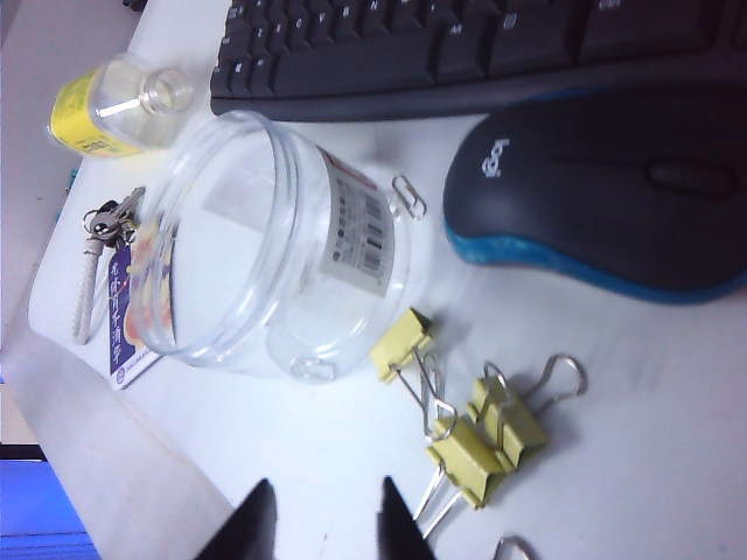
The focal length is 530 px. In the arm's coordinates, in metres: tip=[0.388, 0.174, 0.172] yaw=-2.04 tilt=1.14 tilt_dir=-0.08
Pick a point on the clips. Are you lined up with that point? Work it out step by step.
Clips: at (473, 436)
Where the gripper would land if lowered straight down: (543, 509)
Offset right in the image ≈ -0.016 m
Offset up in the image ≈ 0.021 m
Image right, in the arm's axes = (cos(yaw), sin(yaw)) = (cos(-2.04), sin(-2.04)) = (-0.452, -0.892)
Image up, in the arm's axes = (-sin(yaw), cos(yaw)) = (0.892, -0.452)
Move = offset right × image right + offset up × image up = -0.016 × (-0.452, -0.892) + 0.021 × (0.892, -0.452) = (0.026, 0.005) m
New position = tip + move = (0.388, 0.174) + (0.026, 0.005) = (0.414, 0.179) m
Distance to move = √(0.026² + 0.005²) = 0.026 m
Lined up (within 0.02 m)? 0.026 ≥ 0.02, so no
